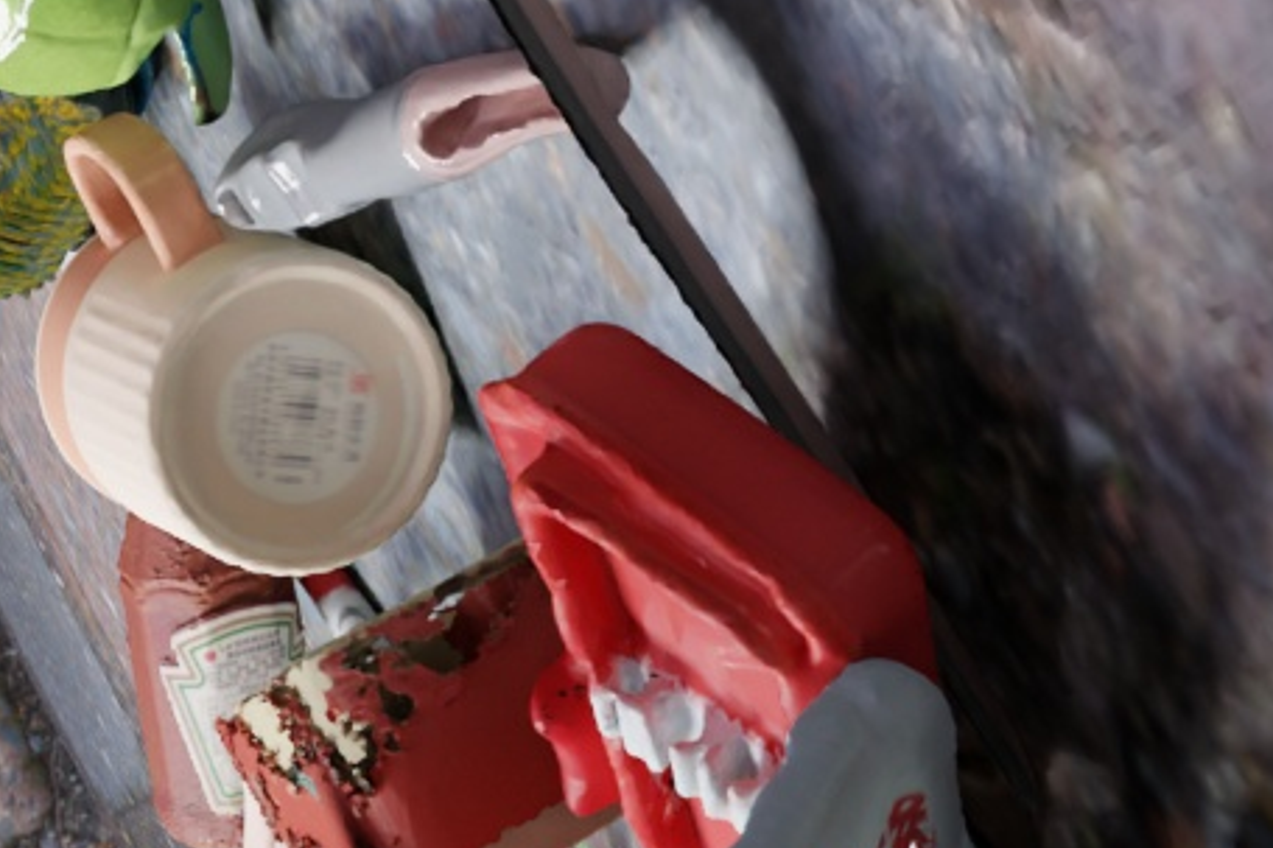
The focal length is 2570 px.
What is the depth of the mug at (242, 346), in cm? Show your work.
Edges: (62, 270), (425, 500)
True size ≈ 10.8 cm
Size in pixels = √((425 - 62)² + (500 - 270)²) = 430 px
Depth = focal length · true size / size in pixels = 2570 · 10.8 / 430 = 64.5 cm
